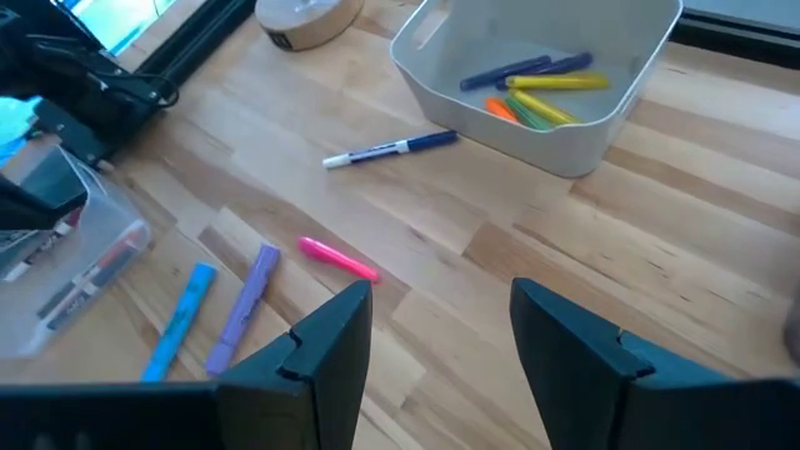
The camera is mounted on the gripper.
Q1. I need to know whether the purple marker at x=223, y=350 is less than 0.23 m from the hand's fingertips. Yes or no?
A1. No

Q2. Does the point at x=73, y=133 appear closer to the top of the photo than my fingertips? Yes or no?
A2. Yes.

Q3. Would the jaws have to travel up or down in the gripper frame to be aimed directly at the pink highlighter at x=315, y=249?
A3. Move down.

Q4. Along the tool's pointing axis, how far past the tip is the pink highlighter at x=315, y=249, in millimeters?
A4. The pink highlighter at x=315, y=249: 240 mm.

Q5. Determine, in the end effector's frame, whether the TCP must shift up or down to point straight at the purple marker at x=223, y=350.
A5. It's down.

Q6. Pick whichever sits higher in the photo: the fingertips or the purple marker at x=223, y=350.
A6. In the photo, the fingertips appear higher than the purple marker at x=223, y=350.

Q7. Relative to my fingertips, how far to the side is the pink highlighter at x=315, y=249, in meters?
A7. 0.095 m to the left, approximately.

